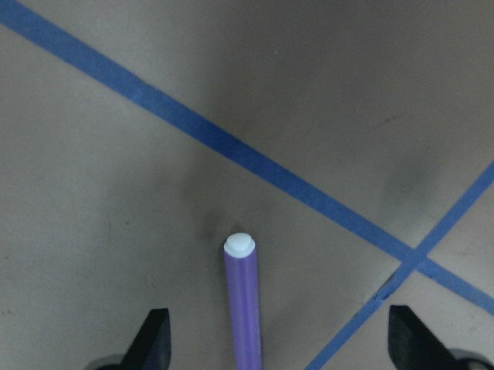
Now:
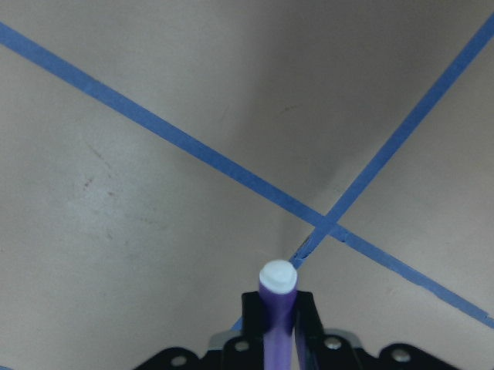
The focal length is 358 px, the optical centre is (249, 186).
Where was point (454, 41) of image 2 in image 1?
out of view
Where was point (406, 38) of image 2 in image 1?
out of view
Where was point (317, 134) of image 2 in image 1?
[418, 152]
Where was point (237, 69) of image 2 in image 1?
[331, 73]
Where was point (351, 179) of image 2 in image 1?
[449, 205]
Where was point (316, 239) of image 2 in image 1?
[401, 276]
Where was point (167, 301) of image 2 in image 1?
[220, 357]
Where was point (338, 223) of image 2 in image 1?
[428, 256]
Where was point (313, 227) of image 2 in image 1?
[400, 262]
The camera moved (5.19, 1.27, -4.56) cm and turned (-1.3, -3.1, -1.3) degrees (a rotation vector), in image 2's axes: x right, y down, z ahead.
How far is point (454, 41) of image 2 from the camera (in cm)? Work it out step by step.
Match in image 1: out of view, so can't triangulate
Depth by eye ≈ 20.1 cm
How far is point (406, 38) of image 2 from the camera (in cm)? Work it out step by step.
Match in image 1: out of view, so can't triangulate
Depth by eye ≈ 19.8 cm
